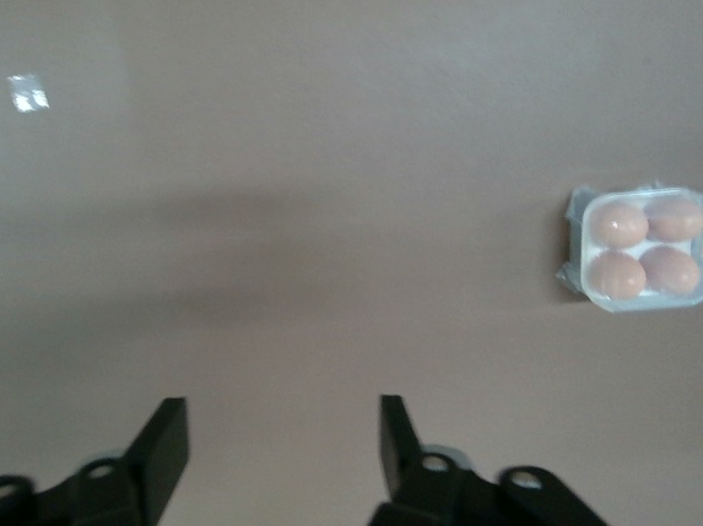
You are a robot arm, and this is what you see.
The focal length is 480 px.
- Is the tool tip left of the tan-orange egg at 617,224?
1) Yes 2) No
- 1
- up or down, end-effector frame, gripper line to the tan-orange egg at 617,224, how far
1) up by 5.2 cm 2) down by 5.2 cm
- 1
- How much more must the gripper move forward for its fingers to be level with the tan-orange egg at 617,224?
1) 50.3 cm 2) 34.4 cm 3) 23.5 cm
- 3
